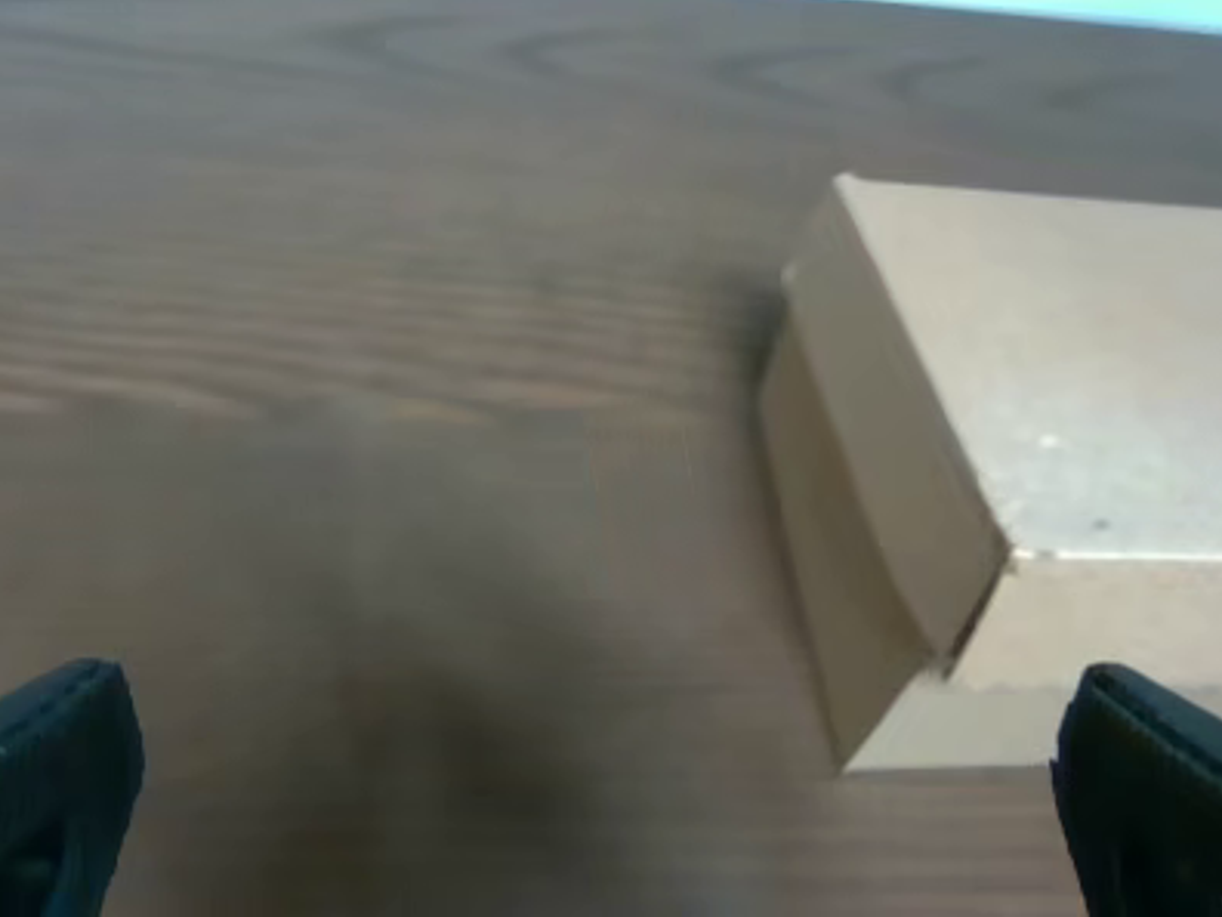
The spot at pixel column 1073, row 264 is 4.1 inches above the table.
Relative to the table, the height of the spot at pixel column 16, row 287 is 0.0 inches.
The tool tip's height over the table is 6.6 inches.
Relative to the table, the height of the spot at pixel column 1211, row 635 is 3.5 inches.
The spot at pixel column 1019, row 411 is 4.2 inches above the table.
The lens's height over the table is 10.2 inches.
